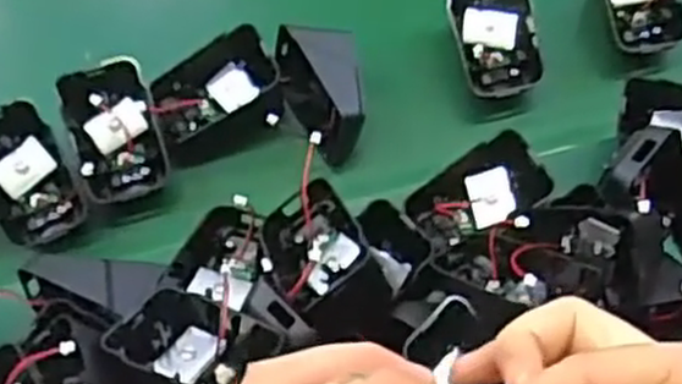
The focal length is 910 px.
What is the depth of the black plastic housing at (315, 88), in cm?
48.7
